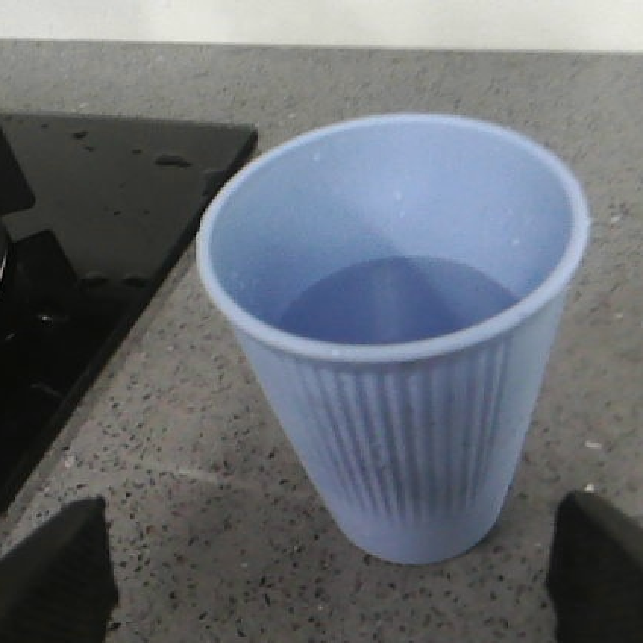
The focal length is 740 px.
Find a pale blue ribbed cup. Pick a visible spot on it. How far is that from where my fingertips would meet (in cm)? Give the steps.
Where the fingertips would meet: pixel (342, 549), depth ~ 11.7 cm
Pale blue ribbed cup: pixel (404, 428), depth ~ 15.1 cm
Ahead = object depth - fingertip depth = 15.1 - 11.7 = 3.4 cm
Right of the fingertips ~ 1.3 cm
Down from the fingertips ~ -1.5 cm
Distance = sqrt(ahead**2 + right**2 + down**2) = sqrt(3.4**2 + 1.3**2 + (-1.5)**2) = 3.9 cm
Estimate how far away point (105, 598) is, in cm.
10.8
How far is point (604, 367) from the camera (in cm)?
26.1
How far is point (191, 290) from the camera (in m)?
0.317
